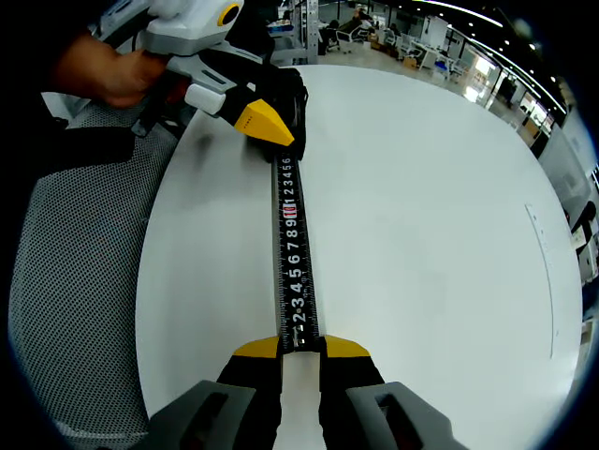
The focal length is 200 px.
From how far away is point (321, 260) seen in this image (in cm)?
15.0

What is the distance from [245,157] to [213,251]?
0.360ft

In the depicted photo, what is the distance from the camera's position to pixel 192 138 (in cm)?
22.8

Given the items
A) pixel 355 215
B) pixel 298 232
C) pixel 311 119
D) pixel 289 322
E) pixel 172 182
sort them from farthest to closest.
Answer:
pixel 311 119 → pixel 172 182 → pixel 355 215 → pixel 298 232 → pixel 289 322

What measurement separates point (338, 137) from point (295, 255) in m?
0.156

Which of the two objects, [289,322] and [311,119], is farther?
[311,119]

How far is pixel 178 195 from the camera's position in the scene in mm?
183

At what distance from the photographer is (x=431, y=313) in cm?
12.9

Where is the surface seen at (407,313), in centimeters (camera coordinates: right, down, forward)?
(8.2, 5.9, 13.1)

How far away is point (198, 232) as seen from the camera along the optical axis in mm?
163

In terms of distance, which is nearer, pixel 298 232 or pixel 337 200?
pixel 298 232

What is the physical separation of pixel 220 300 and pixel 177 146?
232 millimetres

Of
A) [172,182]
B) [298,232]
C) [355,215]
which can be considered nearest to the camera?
[298,232]

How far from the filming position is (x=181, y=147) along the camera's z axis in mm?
221

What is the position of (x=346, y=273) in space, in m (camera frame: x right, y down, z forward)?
(0.033, 0.027, 0.145)

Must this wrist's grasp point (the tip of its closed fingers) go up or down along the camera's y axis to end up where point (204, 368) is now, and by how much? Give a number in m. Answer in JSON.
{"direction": "down", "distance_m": 0.040}

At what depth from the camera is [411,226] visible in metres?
0.160

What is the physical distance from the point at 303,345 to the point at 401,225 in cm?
12.7

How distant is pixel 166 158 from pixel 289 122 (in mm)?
203

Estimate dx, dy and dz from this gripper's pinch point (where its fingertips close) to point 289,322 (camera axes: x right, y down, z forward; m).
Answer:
(-0.012, -0.011, -0.016)

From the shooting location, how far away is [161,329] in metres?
0.126

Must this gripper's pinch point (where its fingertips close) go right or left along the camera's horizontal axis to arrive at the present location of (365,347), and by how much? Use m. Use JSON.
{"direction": "right", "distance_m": 0.041}

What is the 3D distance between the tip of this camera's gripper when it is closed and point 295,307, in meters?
0.024

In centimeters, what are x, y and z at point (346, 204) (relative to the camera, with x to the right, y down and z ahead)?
(3.9, -2.9, 16.9)

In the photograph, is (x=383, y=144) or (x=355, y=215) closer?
(x=355, y=215)

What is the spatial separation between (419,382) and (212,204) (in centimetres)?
24.3

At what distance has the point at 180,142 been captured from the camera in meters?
0.229
